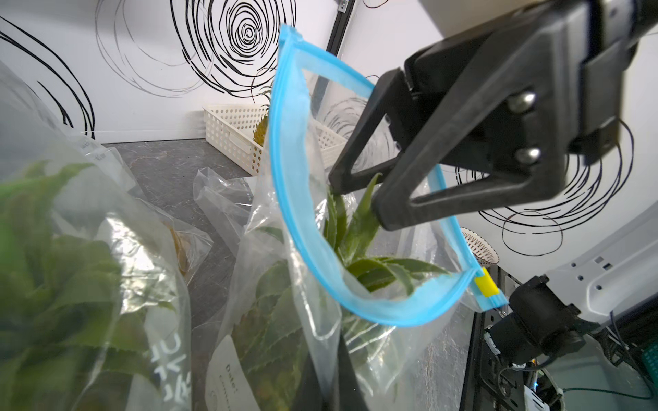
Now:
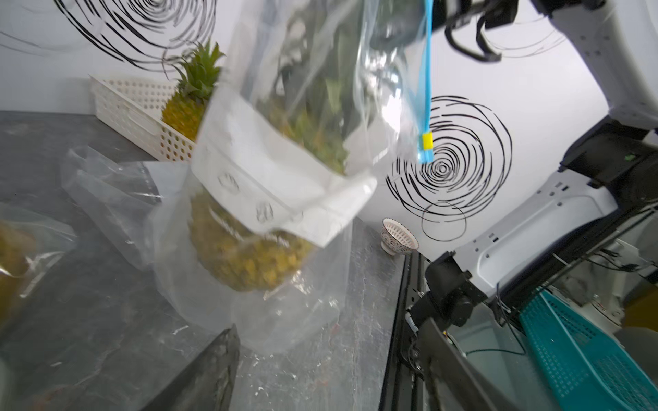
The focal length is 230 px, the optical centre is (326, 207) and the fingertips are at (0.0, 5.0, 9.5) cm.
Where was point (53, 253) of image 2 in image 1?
[201, 255]
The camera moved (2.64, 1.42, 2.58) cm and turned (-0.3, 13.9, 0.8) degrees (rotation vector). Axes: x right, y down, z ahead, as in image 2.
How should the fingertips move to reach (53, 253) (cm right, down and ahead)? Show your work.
In image 1: (201, 255)
Lens distortion: small
Corrected for the turn = (201, 255) rotated by (0.3, -13.9, -0.8) degrees = (117, 265)
Disparity in x = 117 - 53 = 64 px
Pixels from centre = 117 - 326 = -209 px
Depth = (focal length * move right - pixels from centre * move ahead) / disparity = (230 * 2.64 - (-209) * 2.58) / 64 = (607.2 - (-539.22)) / 64 = 1146.42 / 64 = 17.9 cm
Right of the camera ≈ -21.3 cm
Down from the camera ≈ 3.3 cm
From the fingertips = (right, down, depth) - fingertips = (-21.3, 3.3, 17.9) - (0.0, 5.0, 9.5) = (-21.3, -1.7, 8.4) cm
Between the fingers? no
